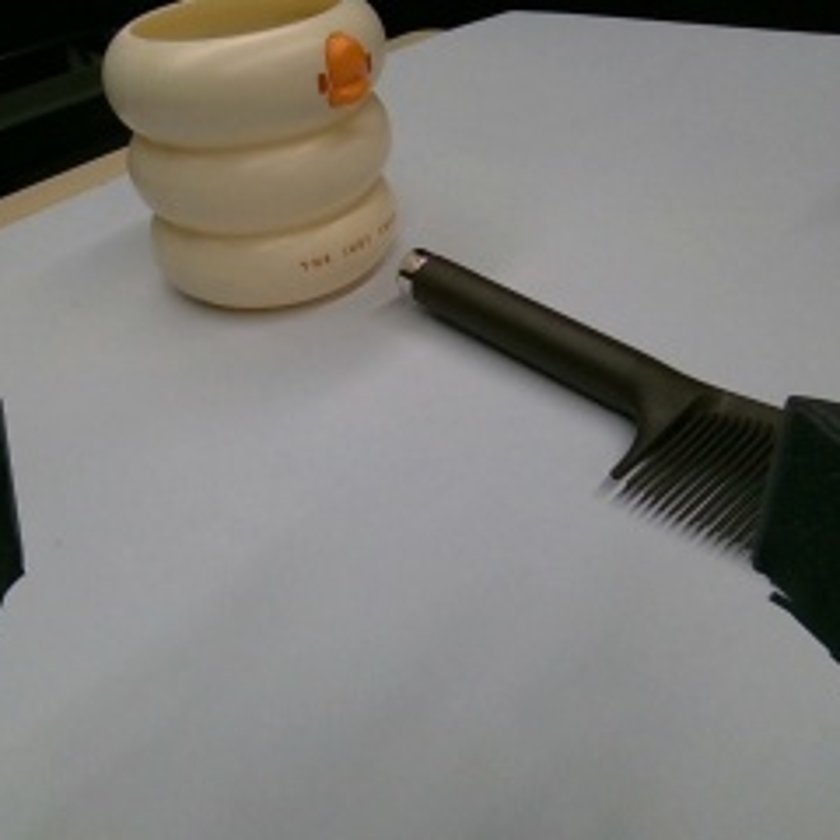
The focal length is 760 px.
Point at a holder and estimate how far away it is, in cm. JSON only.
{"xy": [267, 159], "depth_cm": 25.8}
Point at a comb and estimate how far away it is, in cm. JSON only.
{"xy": [586, 372], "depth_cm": 22.9}
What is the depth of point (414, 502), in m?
0.210
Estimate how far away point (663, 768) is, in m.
0.148
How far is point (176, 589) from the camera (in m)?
0.194
